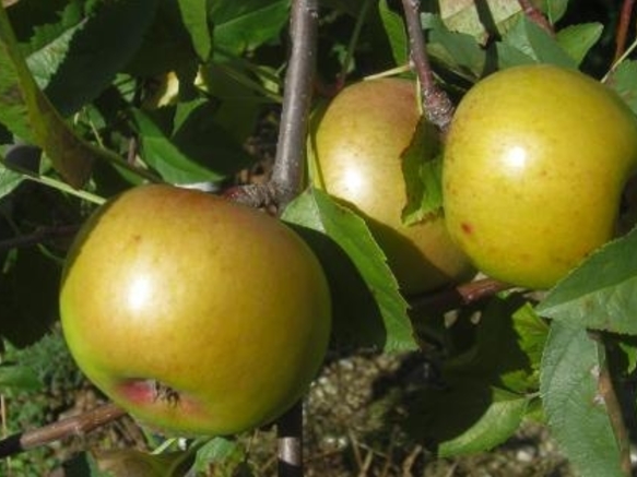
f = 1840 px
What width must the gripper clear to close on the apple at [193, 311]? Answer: 7.4 cm
